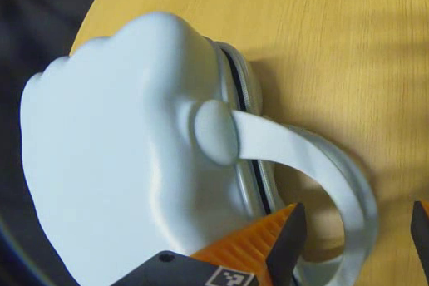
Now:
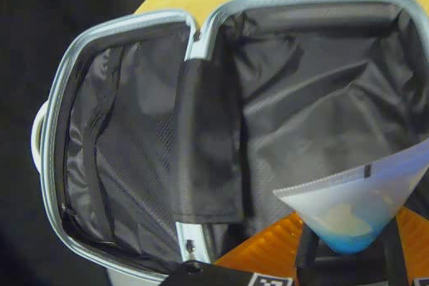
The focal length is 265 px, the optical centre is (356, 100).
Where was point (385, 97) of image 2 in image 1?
hidden
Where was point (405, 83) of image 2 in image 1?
hidden
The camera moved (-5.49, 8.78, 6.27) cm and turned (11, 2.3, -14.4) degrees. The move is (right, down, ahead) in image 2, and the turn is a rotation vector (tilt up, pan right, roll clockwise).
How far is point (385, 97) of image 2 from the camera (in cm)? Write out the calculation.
Same point in image 1: hidden, so can't triangulate
Depth ≈ 27.2 cm
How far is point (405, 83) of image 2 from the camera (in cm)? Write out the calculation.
Same point in image 1: hidden, so can't triangulate
Depth ≈ 27.3 cm
